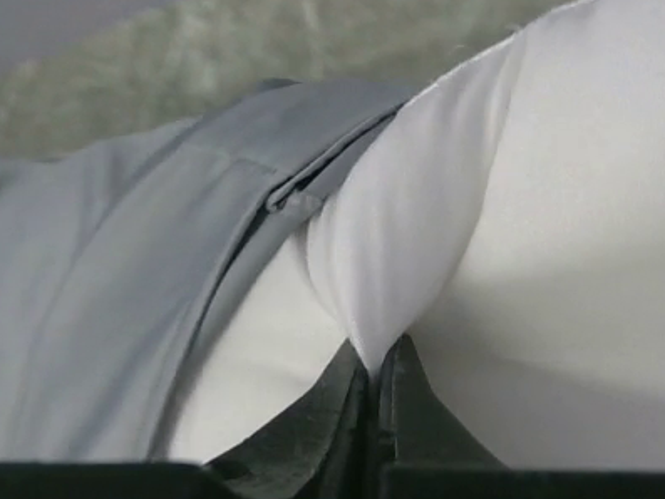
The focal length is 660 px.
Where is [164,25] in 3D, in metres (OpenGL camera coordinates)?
(-0.131, 0.176, -0.540)

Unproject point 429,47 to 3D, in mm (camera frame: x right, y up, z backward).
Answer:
(57, 117, -383)

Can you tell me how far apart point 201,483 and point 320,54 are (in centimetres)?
42.1

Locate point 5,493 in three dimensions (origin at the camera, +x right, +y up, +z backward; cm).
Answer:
(-1.6, -1.2, -3.5)

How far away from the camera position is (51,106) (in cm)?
63.8

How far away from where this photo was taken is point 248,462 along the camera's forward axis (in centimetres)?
7.8

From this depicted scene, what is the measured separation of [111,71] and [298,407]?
1.781 feet

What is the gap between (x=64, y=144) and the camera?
61.9cm

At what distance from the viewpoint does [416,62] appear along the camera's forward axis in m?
0.39

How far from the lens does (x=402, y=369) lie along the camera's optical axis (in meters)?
0.12

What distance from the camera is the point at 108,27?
591mm

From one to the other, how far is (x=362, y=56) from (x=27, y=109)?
399mm

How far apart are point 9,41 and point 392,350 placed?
0.63m

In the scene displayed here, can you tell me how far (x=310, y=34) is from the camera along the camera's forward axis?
1.448 feet

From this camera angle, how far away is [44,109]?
64.4cm

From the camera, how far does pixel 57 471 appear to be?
0.117ft

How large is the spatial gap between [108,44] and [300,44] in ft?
0.73
